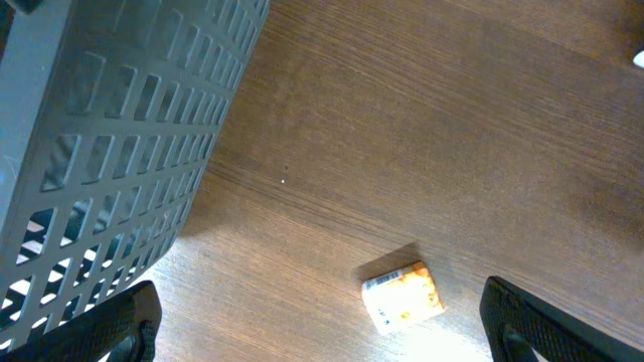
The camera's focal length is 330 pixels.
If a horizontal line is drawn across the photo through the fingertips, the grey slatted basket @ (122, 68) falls above it.
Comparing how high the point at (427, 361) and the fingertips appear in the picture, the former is lower.
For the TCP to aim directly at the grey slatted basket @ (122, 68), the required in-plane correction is 0.093 metres to the left and 0.053 metres up.
